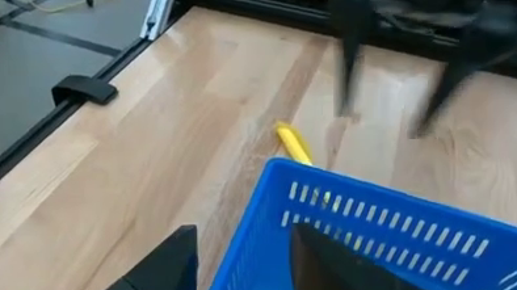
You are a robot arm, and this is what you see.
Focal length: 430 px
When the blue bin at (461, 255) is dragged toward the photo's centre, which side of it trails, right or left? right
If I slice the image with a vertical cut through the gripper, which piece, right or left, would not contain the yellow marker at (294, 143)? left
